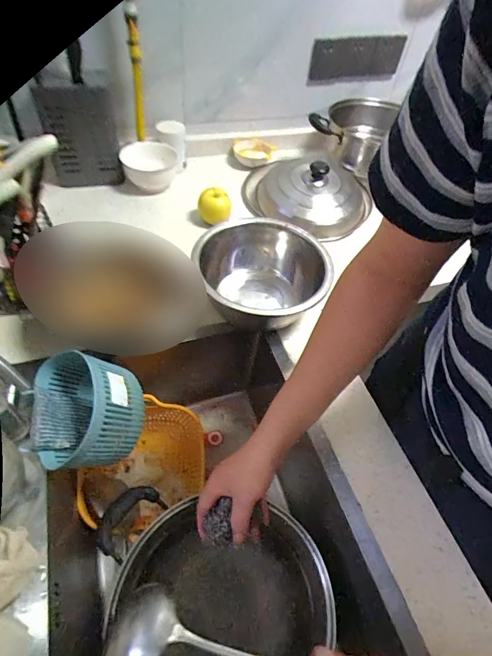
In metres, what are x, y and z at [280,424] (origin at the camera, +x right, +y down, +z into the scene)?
(0.040, 0.113, 0.437)

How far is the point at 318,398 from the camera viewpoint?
1.439ft

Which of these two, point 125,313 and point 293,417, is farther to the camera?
point 125,313

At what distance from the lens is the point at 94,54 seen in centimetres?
68.5

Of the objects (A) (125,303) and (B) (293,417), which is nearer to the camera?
(B) (293,417)

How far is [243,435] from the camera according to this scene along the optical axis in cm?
74.3

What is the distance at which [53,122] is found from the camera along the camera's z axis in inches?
28.91

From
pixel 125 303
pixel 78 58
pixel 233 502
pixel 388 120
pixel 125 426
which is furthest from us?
pixel 388 120

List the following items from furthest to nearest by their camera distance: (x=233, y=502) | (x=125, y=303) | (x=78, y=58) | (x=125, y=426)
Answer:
1. (x=78, y=58)
2. (x=125, y=303)
3. (x=125, y=426)
4. (x=233, y=502)

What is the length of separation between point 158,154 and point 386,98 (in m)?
0.62

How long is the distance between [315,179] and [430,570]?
71.5 cm

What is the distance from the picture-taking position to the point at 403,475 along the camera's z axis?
51.2 cm

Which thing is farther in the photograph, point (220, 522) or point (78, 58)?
point (78, 58)

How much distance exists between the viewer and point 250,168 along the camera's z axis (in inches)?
37.80

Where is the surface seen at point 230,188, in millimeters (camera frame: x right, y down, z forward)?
(-39, -360, 956)

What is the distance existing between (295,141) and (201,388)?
723 millimetres

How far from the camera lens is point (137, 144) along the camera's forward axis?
2.811ft

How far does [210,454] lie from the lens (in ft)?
2.35

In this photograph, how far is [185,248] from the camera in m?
0.96

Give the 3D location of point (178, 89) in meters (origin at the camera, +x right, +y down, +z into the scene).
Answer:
(-0.155, -0.547, 0.853)

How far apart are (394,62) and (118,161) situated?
2.425ft

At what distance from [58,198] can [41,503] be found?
2.145ft

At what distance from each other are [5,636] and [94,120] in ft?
2.83
